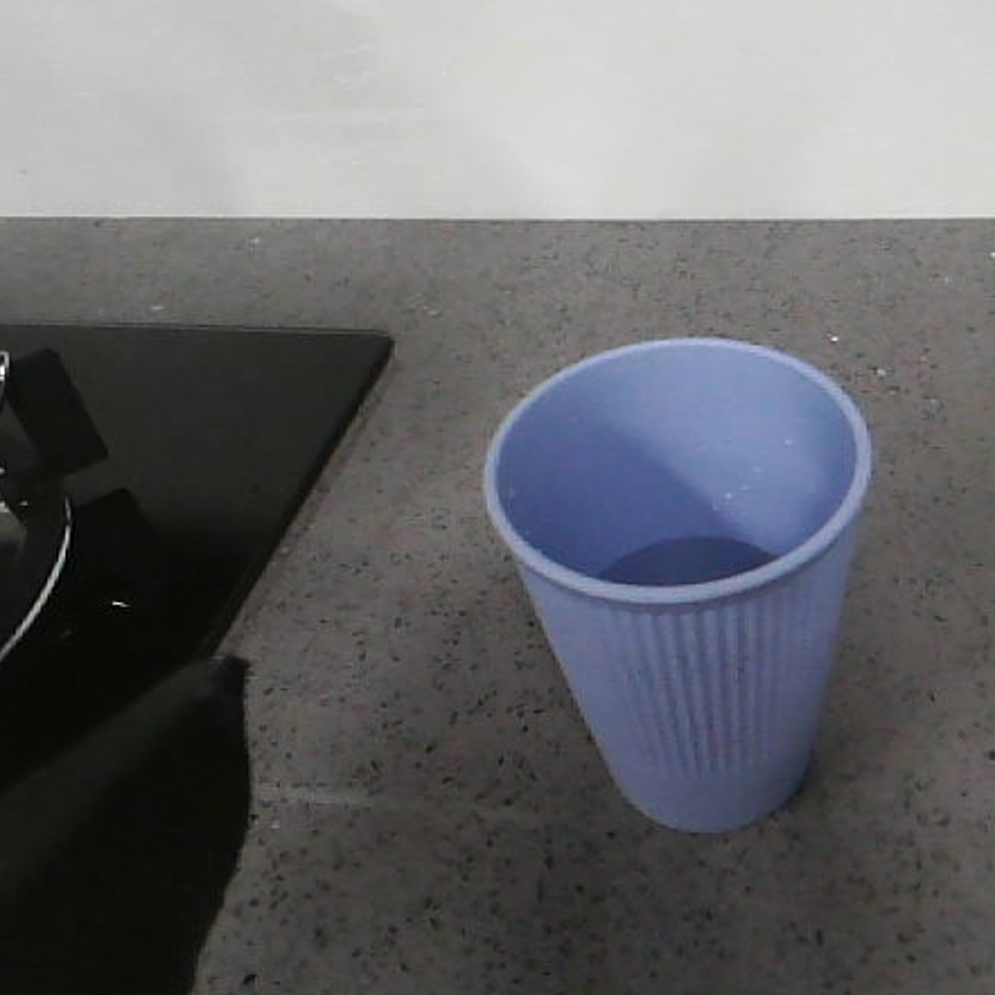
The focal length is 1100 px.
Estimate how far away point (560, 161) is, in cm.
51.7
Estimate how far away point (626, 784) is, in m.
0.28
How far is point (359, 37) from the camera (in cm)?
48.9
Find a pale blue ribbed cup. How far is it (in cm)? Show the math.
Position in the image: (677, 481)
Opposite edges: (621, 348), (809, 753)
Apparent span = √((809 - 621)² + (753 - 348)²) = 447 px
True span ≈ 10.9 cm
Distance from the camera = focal length · true span / apparent span = 1100 · 10.9 / 447 = 26.8 cm
